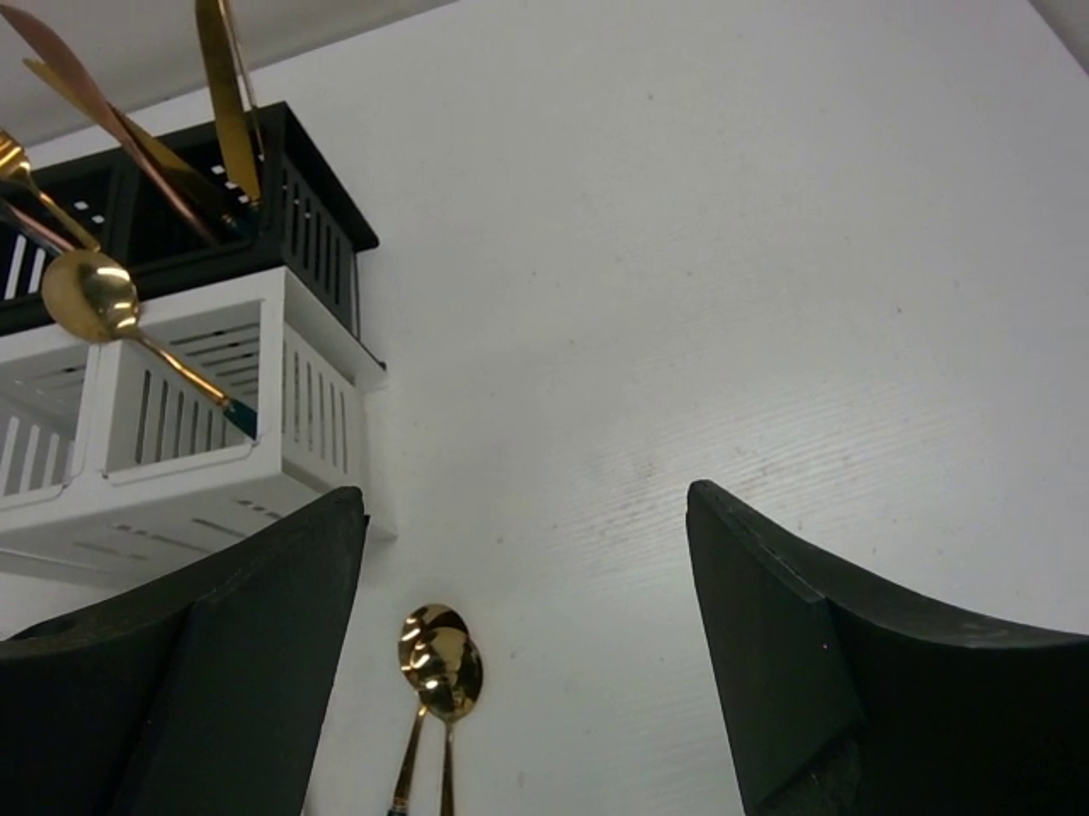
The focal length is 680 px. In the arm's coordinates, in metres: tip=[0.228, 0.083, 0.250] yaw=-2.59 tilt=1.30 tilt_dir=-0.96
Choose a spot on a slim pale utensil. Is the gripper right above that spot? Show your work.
Slim pale utensil: pixel (12, 157)
Spot straight below the gripper: (626, 624)
Error right in the picture ≈ -0.304 m
Error up in the picture ≈ 0.233 m
Picture right, in the arm's axes = (cos(yaw), sin(yaw)) = (cos(-2.59), sin(-2.59)) = (-0.852, -0.524)
Picture up, in the arm's axes = (-sin(yaw), cos(yaw)) = (0.524, -0.852)
Move = error right × picture right + error up × picture up = -0.304 × (-0.852, -0.524) + 0.233 × (0.524, -0.852) = (0.381, -0.039) m
New position = tip + move = (0.228, 0.083) + (0.381, -0.039) = (0.609, 0.044) m
Length of the move = √(0.381² + (-0.039)²) = 0.383 m
Lined up (within 0.02 m)? 0.383 ≥ 0.02, so no
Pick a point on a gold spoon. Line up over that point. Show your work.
Gold spoon: pixel (89, 293)
Spot straight below the gripper: (626, 624)
Error right in the picture ≈ -0.229 m
Error up in the picture ≈ 0.137 m
Picture right, in the arm's axes = (cos(yaw), sin(yaw)) = (cos(-2.59), sin(-2.59)) = (-0.852, -0.524)
Picture up, in the arm's axes = (-sin(yaw), cos(yaw)) = (0.524, -0.852)
Move = error right × picture right + error up × picture up = -0.229 × (-0.852, -0.524) + 0.137 × (0.524, -0.852) = (0.267, 0.003) m
New position = tip + move = (0.228, 0.083) + (0.267, 0.003) = (0.495, 0.086) m
Length of the move = √(0.267² + 0.003²) = 0.267 m
Lined up to begin with (within 0.02 m)? 0.267 ≥ 0.02, so no
